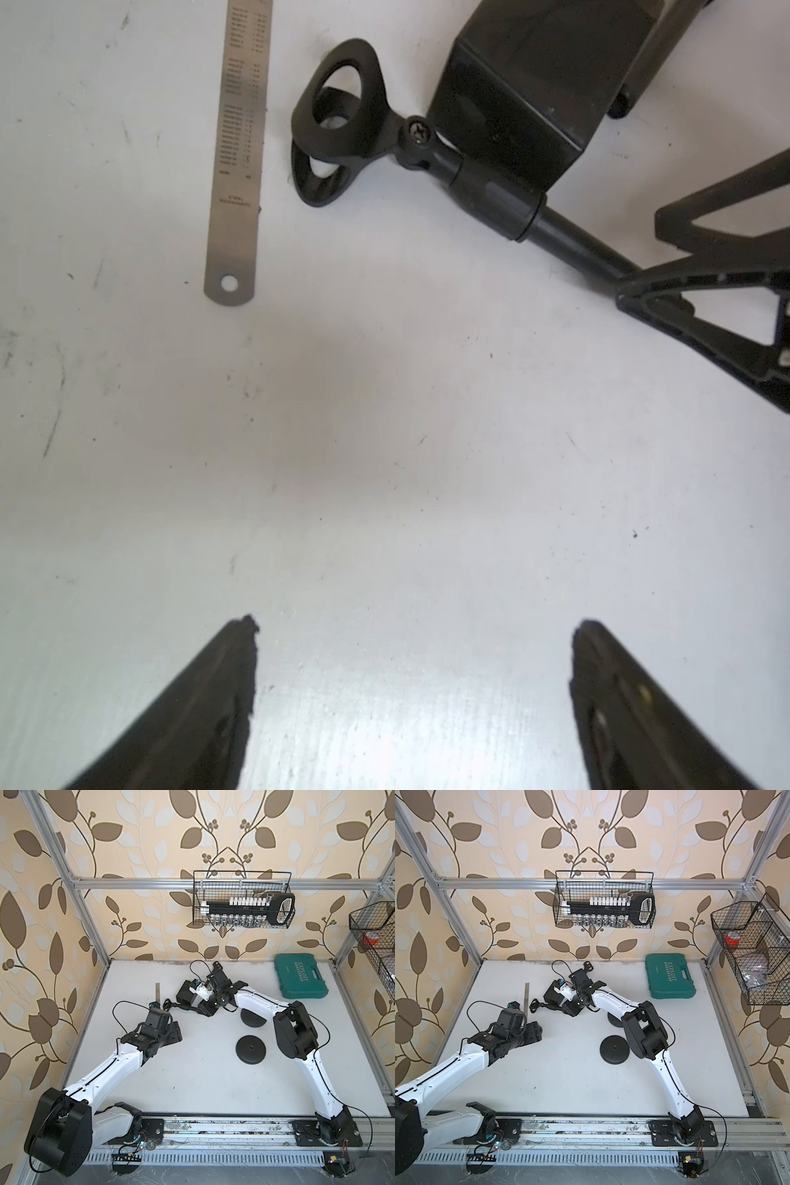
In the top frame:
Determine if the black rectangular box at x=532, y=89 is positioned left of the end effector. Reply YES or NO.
NO
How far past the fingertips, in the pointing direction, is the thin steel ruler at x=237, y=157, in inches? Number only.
6.0
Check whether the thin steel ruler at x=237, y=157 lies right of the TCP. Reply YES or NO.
NO
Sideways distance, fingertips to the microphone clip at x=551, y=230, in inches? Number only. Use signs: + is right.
+2.6
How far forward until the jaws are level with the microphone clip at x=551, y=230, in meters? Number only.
0.159
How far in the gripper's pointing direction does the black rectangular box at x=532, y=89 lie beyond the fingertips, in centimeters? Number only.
15.7
